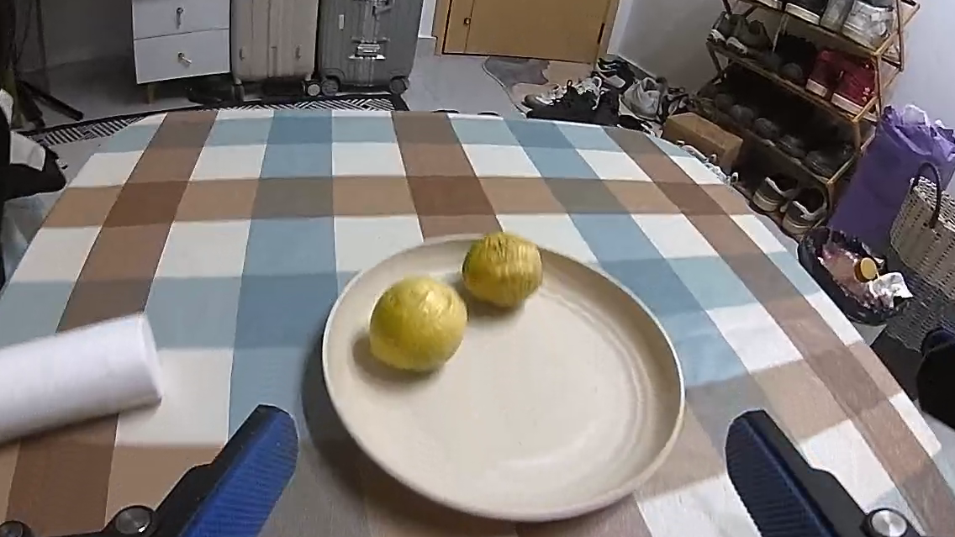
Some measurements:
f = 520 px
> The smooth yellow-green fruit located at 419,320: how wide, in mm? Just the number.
47
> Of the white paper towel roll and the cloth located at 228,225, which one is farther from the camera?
cloth
